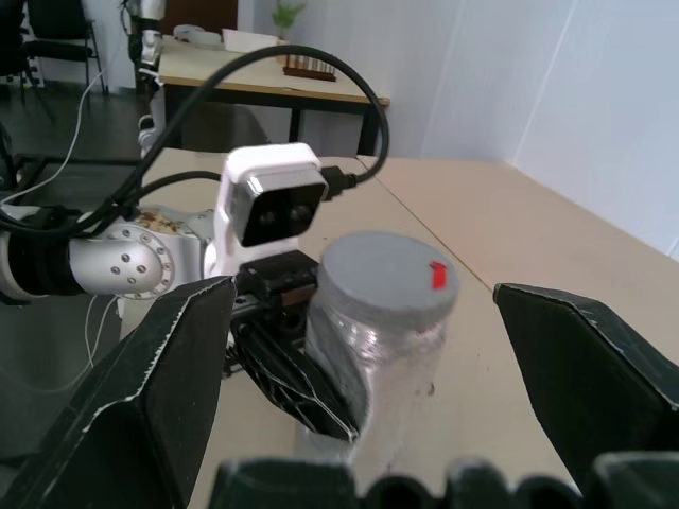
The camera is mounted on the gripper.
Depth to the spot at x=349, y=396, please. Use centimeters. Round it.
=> About 15 cm from the camera.
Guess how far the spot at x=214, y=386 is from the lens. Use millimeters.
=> I'd estimate 85 mm.
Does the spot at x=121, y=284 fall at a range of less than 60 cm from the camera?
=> Yep
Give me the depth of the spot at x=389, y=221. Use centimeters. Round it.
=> It's 61 cm away.
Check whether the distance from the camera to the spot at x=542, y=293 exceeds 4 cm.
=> Yep
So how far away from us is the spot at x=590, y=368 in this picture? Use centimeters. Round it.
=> Somewhere near 7 cm.
